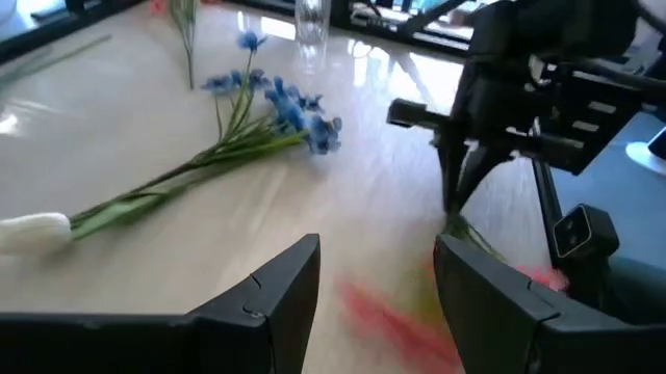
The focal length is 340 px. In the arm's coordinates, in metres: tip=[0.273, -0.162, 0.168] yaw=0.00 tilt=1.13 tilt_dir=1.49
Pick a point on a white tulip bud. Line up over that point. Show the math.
White tulip bud: at (35, 234)
Where the gripper would land: below the image
Gap right in the image ≈ -0.222 m
Gap up in the image ≈ 0.093 m
Image right, in the arm's axes = (cos(yaw), sin(yaw)) = (cos(0.00), sin(0.00)) = (1.000, 0.000)
Image up, in the arm's axes = (-sin(yaw), cos(yaw)) = (0.000, 1.000)
Move = gap right × image right + gap up × image up = -0.222 × (1.000, 0.000) + 0.093 × (0.000, 1.000) = (-0.222, 0.093) m
New position = tip + move = (0.273, -0.162) + (-0.222, 0.093) = (0.051, -0.069) m
Distance to move = √((-0.222)² + 0.093²) = 0.241 m
Lined up already (within 0.02 m)? 0.241 ≥ 0.02, so no
